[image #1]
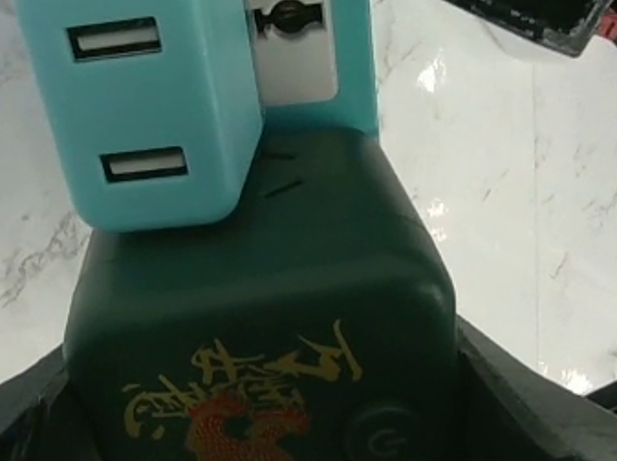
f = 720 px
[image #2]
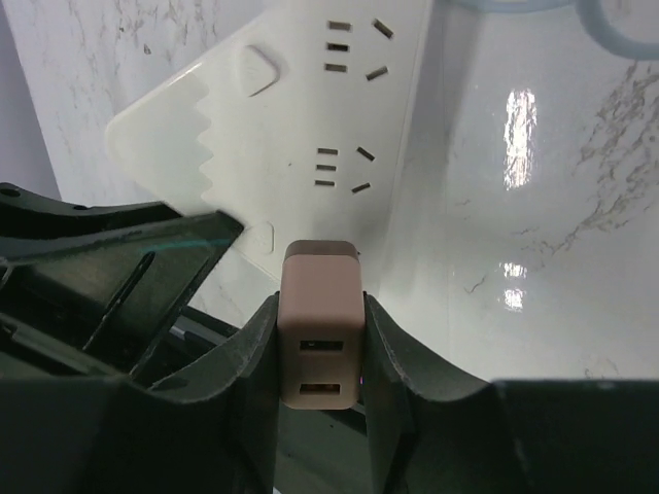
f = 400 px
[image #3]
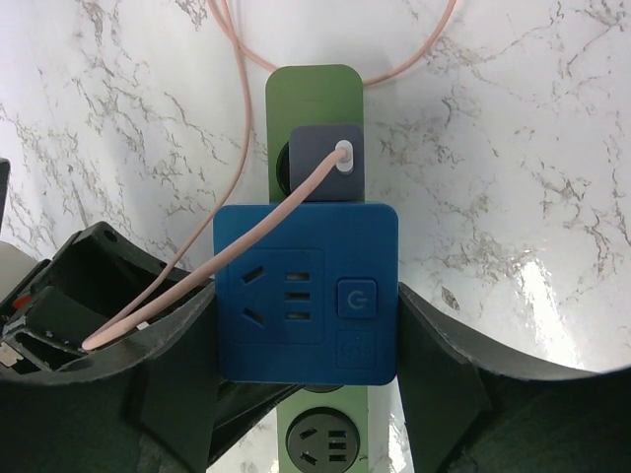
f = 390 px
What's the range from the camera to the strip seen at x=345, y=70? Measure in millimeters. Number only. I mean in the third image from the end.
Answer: 137
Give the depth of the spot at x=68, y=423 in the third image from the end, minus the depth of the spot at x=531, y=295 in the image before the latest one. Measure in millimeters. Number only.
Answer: -56
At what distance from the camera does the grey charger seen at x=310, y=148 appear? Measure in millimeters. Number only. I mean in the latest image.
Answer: 149
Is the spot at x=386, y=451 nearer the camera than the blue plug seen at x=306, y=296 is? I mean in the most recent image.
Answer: no
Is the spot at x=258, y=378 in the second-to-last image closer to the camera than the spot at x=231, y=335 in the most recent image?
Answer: yes
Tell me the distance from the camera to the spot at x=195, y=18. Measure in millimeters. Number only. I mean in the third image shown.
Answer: 244
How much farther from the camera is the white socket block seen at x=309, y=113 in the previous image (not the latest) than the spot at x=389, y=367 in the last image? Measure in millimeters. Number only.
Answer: 20
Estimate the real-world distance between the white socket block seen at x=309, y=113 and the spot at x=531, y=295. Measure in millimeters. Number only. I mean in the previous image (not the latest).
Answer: 110
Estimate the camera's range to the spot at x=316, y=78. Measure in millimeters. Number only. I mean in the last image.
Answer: 178
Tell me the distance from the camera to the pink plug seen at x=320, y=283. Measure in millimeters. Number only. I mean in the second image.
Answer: 124
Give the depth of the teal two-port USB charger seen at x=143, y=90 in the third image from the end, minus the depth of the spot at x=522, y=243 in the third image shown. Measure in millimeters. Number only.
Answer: -86
